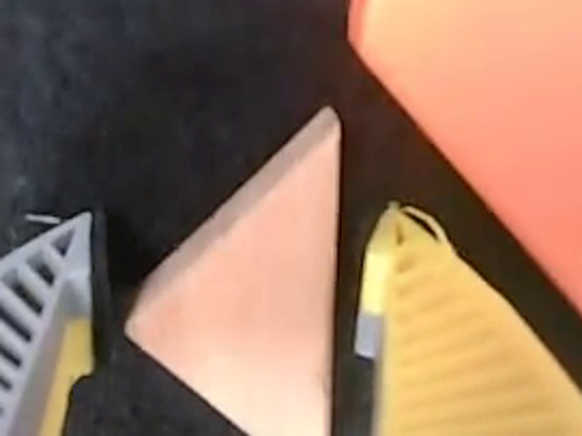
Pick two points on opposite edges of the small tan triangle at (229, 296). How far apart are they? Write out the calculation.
True span ≈ 2.3 cm
Endpoints: (139, 293), (332, 300)
Span in the image = √((332 − 139)² + (300 − 293)²) = 193 px
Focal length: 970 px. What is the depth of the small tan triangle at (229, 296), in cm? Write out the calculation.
Distance = focal length × true span / span in the image = 970 × 2.3 / 193 = 11.6 cm
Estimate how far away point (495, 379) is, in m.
0.096
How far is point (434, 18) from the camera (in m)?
0.102
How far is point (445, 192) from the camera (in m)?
0.116
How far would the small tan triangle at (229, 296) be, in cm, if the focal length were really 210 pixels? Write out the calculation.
Distance = focal length × true span / span in the image = 210 × 2.3 / 193 = 2.5 cm
